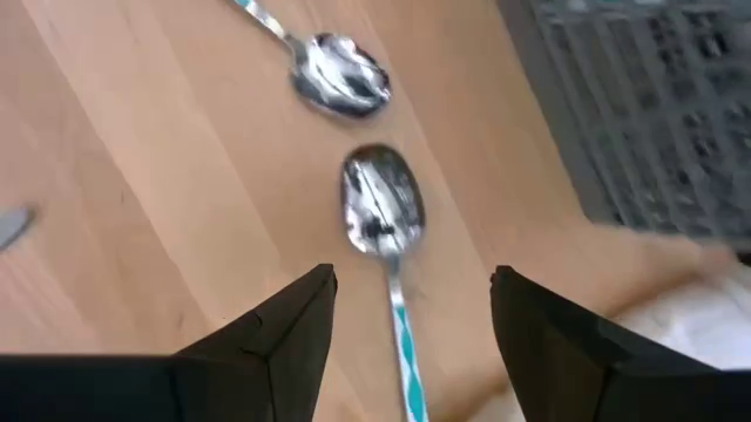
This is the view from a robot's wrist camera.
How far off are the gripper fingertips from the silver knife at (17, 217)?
7.3 in

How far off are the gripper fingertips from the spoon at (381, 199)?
3.5 in

